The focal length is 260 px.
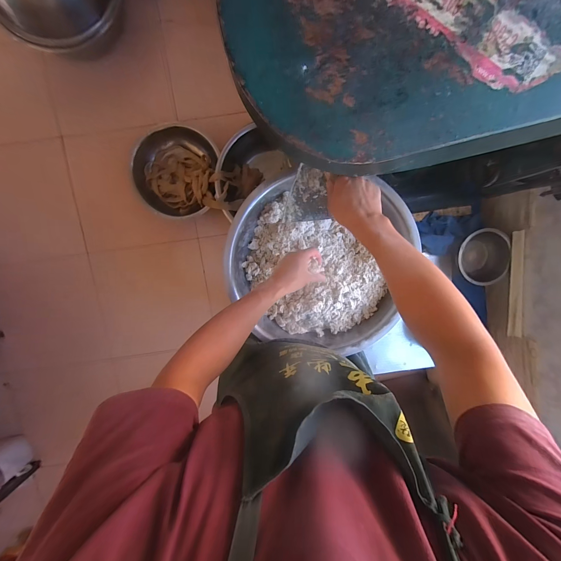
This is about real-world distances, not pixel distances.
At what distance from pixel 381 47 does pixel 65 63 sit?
5.422ft

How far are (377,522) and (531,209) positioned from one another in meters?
0.988

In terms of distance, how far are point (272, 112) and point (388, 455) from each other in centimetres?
35.8

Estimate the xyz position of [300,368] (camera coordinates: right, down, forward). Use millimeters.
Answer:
(30, 132, 393)

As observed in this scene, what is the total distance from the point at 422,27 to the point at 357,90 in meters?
0.081

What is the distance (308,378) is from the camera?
0.366 meters

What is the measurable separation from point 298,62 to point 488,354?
382mm

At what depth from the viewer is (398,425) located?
0.284 meters

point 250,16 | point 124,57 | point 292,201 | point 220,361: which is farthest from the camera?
point 124,57

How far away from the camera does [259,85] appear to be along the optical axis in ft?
0.841

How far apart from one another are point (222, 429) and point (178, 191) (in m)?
1.287

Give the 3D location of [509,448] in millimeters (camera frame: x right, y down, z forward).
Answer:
(207, 151, 235)

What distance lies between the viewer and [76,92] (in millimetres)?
1270

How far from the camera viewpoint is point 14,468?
1.332m

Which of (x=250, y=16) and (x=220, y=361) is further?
(x=220, y=361)

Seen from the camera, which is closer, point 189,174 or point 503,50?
point 503,50

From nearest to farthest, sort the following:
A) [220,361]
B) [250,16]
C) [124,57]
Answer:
[250,16] < [220,361] < [124,57]

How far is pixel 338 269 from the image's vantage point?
64.8 cm

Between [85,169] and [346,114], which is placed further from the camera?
[85,169]

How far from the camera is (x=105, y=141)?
1372 mm

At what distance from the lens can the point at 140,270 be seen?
4.660 ft

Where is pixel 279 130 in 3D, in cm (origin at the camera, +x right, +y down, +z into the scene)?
(-0.1, -15.3, 26.6)

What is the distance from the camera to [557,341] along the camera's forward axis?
2.523 ft
